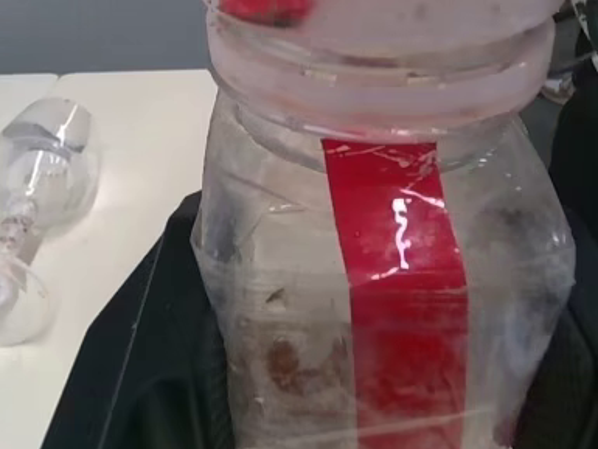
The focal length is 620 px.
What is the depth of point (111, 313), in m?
0.06
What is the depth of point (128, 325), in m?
0.06
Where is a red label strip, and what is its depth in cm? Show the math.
Position in the image: (406, 269)
Edge pixels: (353, 325), (467, 313)
Apparent size = √((467 − 353)² + (325 − 313)²) = 115 px
True size ≈ 1.1 cm
Depth = focal length × true size / apparent size = 620 × 1.1 / 115 = 5.9 cm
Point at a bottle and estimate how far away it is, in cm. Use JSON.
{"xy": [384, 246], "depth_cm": 5.9}
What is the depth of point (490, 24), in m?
0.06
